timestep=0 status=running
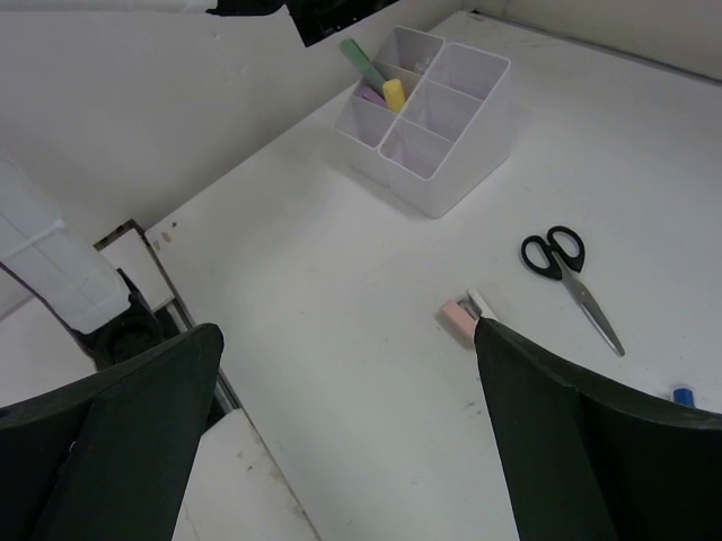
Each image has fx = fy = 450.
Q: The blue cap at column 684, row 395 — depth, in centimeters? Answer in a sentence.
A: From where the picture was taken, the blue cap at column 684, row 395 is about 35.8 centimeters away.
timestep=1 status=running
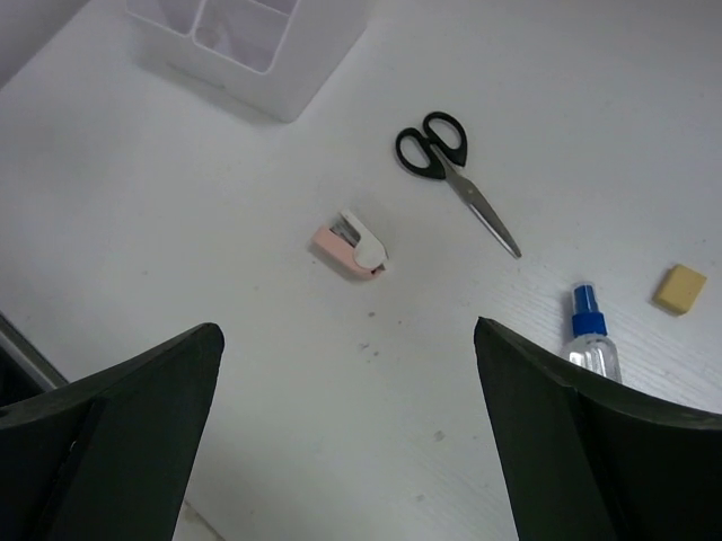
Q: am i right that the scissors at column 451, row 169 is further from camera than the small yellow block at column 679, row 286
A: yes
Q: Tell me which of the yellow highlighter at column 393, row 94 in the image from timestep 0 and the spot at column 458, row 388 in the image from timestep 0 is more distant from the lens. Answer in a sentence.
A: When the yellow highlighter at column 393, row 94 in the image from timestep 0 and the spot at column 458, row 388 in the image from timestep 0 are compared by camera distance, the farther is the yellow highlighter at column 393, row 94 in the image from timestep 0.
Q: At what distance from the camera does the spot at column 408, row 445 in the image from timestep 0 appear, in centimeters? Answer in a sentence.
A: The z-distance from the camera to the spot at column 408, row 445 in the image from timestep 0 is 41.7 centimeters.
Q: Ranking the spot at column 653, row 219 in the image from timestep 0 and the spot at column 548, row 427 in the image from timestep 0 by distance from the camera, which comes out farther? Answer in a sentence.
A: Ranking the spot at column 653, row 219 in the image from timestep 0 and the spot at column 548, row 427 in the image from timestep 0 by depth, the farther comes out as the spot at column 653, row 219 in the image from timestep 0.
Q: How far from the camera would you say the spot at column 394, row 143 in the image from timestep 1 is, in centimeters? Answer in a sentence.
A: In camera coordinates, the spot at column 394, row 143 in the image from timestep 1 has a depth of 41.9 centimeters.
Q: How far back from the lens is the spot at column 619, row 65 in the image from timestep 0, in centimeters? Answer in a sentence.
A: Seen from the camera, the spot at column 619, row 65 in the image from timestep 0 lies at a depth of 62.6 centimeters.
